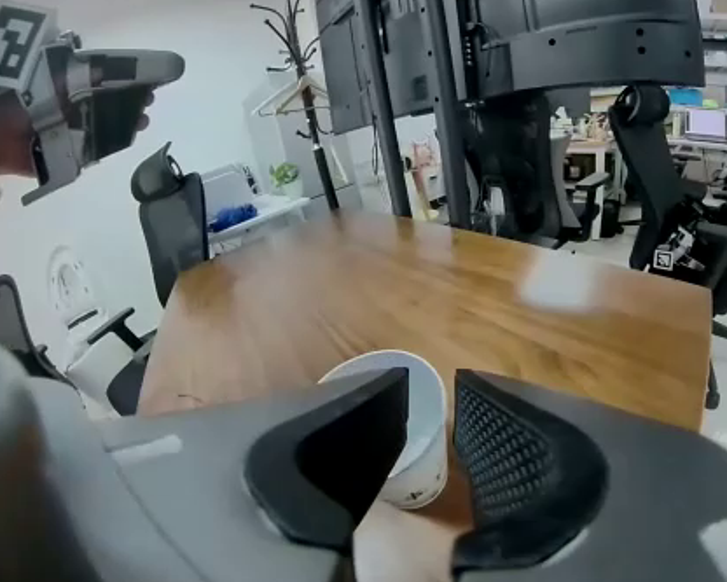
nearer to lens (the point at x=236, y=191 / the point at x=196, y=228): point at x=196, y=228
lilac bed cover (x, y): not in the image
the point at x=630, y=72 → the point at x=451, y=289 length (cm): 43
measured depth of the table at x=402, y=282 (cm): 37
